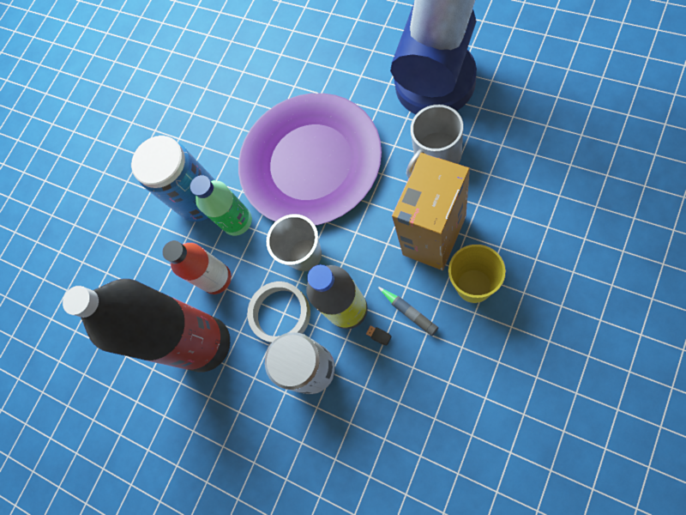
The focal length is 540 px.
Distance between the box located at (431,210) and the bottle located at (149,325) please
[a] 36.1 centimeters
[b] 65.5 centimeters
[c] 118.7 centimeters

[a]

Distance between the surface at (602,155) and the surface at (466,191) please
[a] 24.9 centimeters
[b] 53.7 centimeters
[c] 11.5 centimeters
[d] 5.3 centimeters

[a]

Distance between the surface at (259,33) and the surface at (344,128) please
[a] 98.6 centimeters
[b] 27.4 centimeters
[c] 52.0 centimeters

[b]

